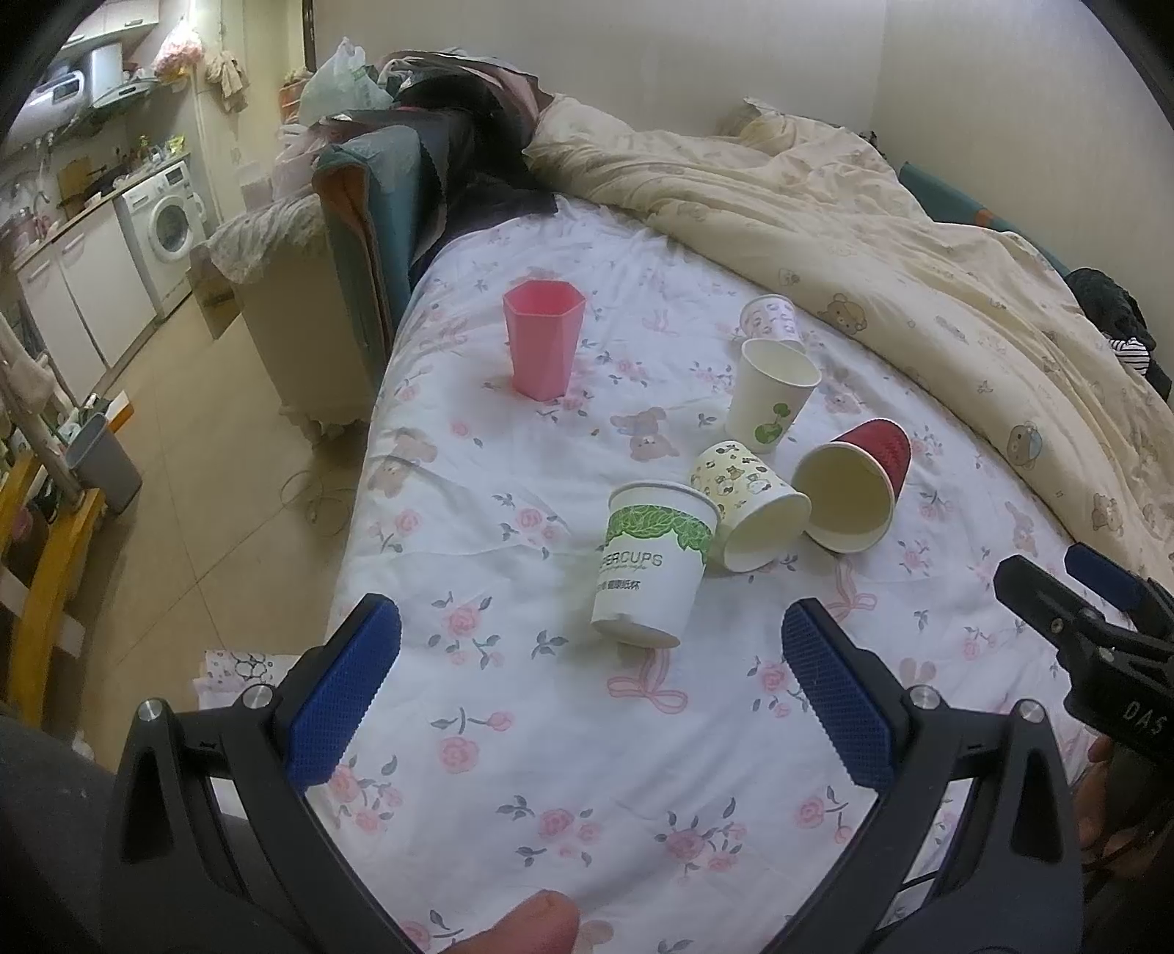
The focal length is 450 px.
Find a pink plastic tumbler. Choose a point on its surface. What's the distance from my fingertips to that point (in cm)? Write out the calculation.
Where the fingertips would meet: at (588, 589), depth: about 13.1 cm
Pink plastic tumbler: at (544, 338), depth: about 35.2 cm
Ahead = object depth - fingertip depth = 35.2 - 13.1 = 22.1 cm
Right of the fingertips: about -3.6 cm
Down from the fingertips: about -14.1 cm
Total distance = sqrt(ahead^2 + right^2 + down^2) = sqrt(22.1^2 + (-3.6)^2 + (-14.1)^2) = 26.5 cm
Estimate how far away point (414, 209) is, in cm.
47.1
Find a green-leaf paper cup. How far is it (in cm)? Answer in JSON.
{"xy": [650, 562], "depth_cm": 23.5}
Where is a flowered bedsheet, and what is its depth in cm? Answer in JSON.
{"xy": [514, 793], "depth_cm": 18.8}
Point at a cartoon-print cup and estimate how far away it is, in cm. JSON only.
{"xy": [745, 503], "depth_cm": 26.5}
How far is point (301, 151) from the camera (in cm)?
54.1
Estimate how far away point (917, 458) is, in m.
0.380
